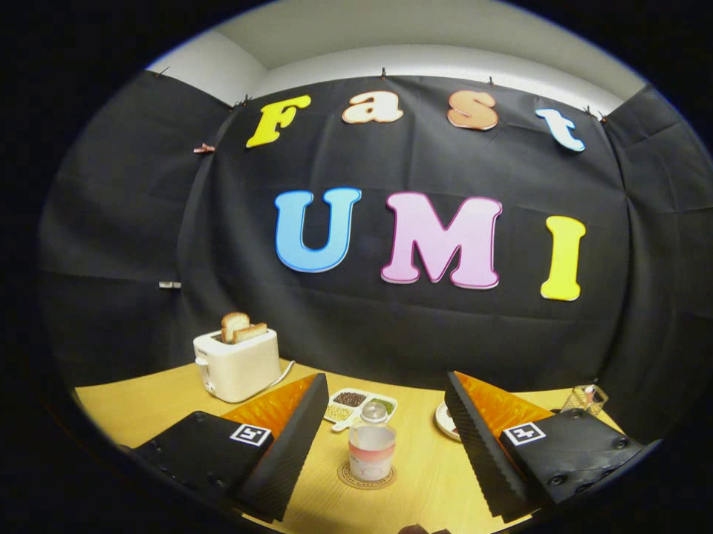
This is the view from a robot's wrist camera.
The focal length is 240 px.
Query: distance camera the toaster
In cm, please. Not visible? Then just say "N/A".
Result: about 43.7 cm
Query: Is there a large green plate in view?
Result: nope
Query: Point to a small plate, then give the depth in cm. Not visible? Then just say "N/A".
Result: (445, 420), 37.2 cm
